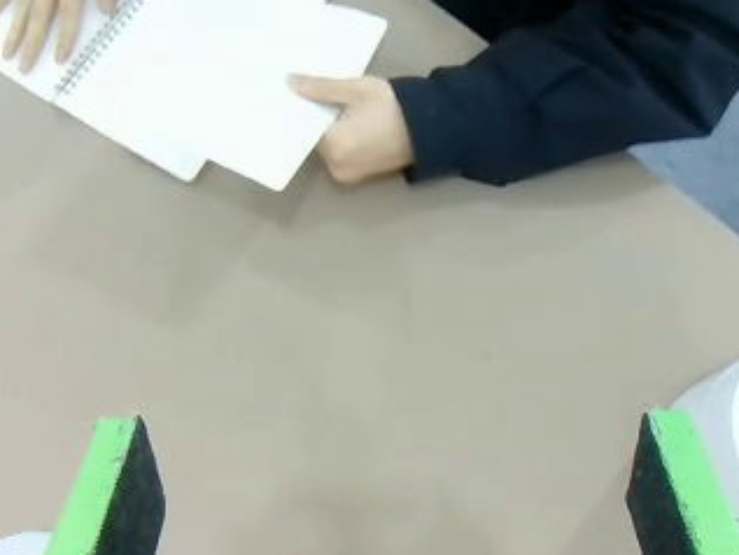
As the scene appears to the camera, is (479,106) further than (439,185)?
No

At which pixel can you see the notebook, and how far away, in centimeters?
(122,31), 67.6 centimeters

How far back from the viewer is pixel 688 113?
595mm

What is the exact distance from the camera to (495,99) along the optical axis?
1.939 ft

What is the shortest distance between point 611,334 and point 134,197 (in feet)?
1.224

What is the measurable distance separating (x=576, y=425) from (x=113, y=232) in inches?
14.54

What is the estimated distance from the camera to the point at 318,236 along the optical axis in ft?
2.051

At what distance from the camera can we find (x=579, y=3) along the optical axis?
638mm

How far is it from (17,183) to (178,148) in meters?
0.135

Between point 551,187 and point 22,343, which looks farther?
point 551,187

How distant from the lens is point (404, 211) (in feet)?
2.073

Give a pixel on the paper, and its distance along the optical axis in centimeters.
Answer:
(287, 106), 65.6 centimeters

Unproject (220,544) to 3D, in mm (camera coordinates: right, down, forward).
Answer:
(-105, 182, 560)

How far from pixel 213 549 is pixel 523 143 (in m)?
0.360

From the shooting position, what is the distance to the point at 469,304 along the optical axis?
61.2 cm

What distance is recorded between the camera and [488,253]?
62.4 centimetres

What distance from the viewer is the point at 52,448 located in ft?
1.890

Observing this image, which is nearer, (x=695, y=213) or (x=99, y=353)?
(x=99, y=353)

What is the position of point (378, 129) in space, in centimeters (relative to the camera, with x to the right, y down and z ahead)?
(0.6, -10.4, 59.5)
